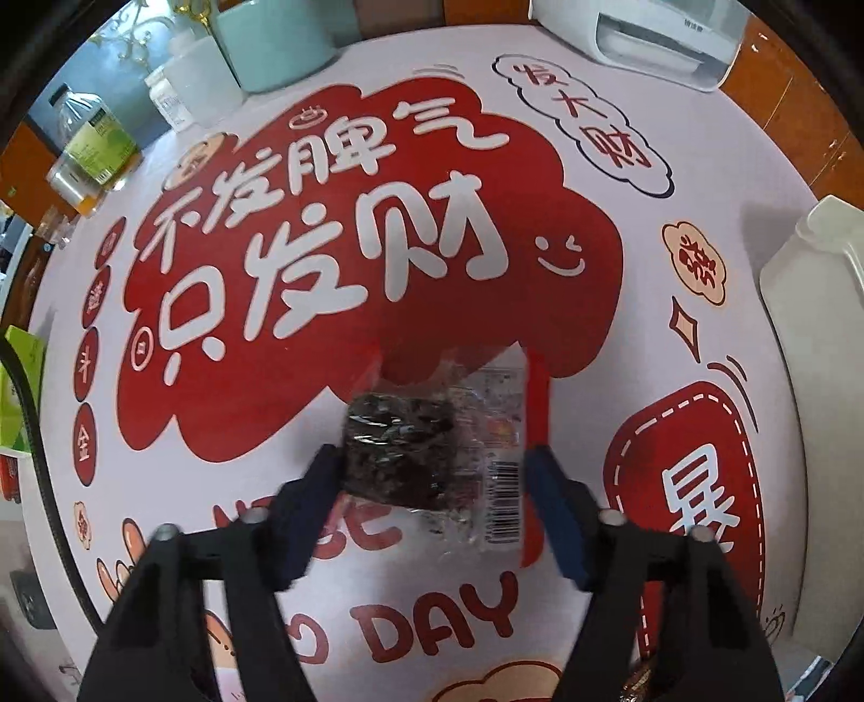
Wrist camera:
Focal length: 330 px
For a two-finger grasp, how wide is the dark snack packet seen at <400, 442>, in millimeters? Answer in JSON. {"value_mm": 40}
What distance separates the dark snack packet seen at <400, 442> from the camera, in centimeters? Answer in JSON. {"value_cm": 11.2}
